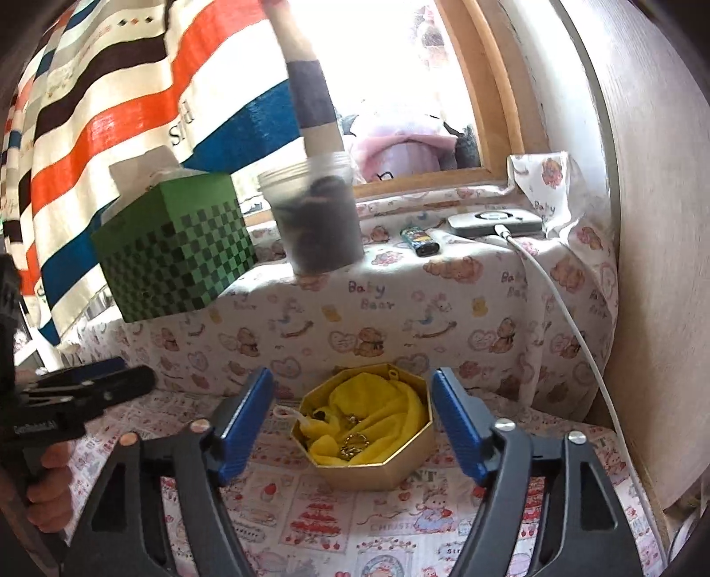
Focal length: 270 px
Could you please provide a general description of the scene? The scene shows a surface and a raised ledge covered with cartoon-patterned cloth beneath a wood-framed window, with a striped curtain on the left. A gold octagonal box holding yellow fabric sits between the gripper's blue-tipped jaws. A green checkered tissue box, a translucent tub with dark contents, and a white device with a cable are arranged behind it.
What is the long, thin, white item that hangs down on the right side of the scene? It is a white cable.
Of the two, the spot at pixel (x=282, y=430) and the spot at pixel (x=149, y=195), which is closest to the camera? spot at pixel (x=149, y=195)
Please determine whether the eight-sided gold box at (x=381, y=473) is closer to the camera than the spot at pixel (x=395, y=150). True or false? True
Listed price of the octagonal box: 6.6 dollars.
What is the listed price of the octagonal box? 6.6 dollars.
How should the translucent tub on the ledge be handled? It should be gripped gently by its sides and kept upright so that its contents do not spill.
